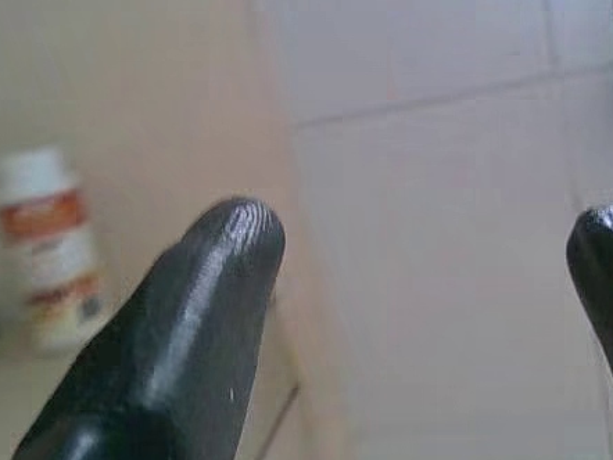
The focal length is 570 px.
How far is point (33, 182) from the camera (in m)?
0.398
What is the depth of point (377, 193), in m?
0.447
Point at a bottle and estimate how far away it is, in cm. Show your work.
Pixel: (43, 248)
Opposite edges: (27, 149), (74, 346)
Span in the image = sqrt((74 - 27)^2 + (346 - 149)^2) = 203 px
Physical span: about 14.7 cm
Distance = focal length * physical span / span in the image = 570 * 14.7 / 203 = 41.3 cm
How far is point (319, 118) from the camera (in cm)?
44.7
